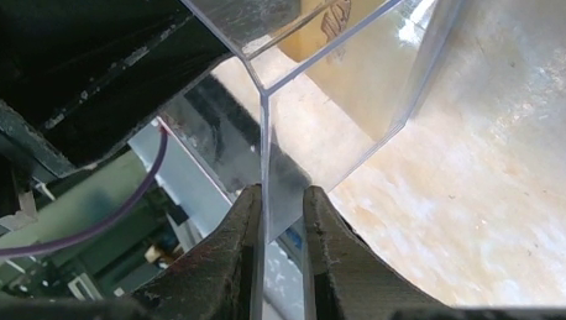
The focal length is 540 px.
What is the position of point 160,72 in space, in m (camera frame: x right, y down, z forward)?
(-0.033, -0.024, 0.143)

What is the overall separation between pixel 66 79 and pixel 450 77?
10.1 centimetres

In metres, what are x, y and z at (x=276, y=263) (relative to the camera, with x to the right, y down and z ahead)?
(-0.005, 0.076, 0.404)

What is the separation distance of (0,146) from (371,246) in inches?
8.07

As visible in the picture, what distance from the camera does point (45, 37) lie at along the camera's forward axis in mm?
120

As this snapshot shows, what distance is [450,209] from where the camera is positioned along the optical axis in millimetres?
194

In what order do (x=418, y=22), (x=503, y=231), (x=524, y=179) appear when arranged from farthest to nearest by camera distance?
(x=503, y=231)
(x=524, y=179)
(x=418, y=22)

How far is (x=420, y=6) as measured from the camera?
115 millimetres

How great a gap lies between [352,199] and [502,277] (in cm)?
8.8

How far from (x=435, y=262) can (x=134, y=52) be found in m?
0.16

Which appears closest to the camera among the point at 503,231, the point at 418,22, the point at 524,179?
the point at 418,22

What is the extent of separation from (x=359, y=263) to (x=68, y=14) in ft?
0.27

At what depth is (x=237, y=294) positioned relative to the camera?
3.27 inches

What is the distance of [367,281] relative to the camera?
0.08 m

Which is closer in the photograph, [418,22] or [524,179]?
[418,22]

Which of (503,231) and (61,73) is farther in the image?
(503,231)

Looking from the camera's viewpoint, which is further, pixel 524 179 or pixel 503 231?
pixel 503 231

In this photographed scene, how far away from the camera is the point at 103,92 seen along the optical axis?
0.14 metres

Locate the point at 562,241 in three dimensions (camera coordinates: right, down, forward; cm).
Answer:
(8.0, 2.3, 15.2)

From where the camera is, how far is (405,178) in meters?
0.21

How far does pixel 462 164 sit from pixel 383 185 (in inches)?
2.42

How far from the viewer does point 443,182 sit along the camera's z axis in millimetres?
185

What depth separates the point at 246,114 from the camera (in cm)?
33.4
